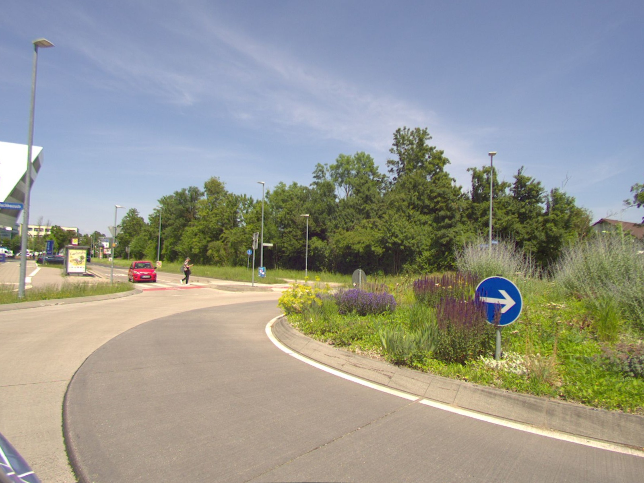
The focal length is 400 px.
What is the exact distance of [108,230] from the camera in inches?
1022

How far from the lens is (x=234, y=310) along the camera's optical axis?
1271 cm

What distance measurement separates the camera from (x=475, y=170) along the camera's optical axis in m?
37.3

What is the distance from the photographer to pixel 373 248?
3769 centimetres

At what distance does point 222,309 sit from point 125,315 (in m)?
3.01

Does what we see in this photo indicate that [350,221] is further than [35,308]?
Yes

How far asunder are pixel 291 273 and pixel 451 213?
21494 millimetres

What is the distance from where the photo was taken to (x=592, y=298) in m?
8.30

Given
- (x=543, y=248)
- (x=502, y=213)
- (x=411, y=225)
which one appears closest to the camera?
(x=543, y=248)

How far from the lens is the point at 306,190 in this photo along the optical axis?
5530 cm

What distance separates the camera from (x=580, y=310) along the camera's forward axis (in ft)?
23.3

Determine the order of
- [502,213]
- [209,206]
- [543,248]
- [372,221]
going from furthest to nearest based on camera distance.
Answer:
[209,206], [372,221], [502,213], [543,248]

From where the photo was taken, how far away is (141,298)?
63.2 feet

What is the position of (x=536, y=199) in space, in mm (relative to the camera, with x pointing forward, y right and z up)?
(34387, 18107, 3464)

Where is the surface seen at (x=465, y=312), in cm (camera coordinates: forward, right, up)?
(834, 296, -142)

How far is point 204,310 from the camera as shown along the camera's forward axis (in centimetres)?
1312

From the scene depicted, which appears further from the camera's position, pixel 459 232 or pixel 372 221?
pixel 372 221

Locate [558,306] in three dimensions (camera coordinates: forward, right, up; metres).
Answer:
(5.49, 3.18, -0.84)

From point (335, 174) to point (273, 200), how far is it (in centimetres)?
1233

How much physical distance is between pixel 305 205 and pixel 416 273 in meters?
18.6

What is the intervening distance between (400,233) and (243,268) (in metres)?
30.8

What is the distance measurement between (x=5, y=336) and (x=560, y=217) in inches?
1405
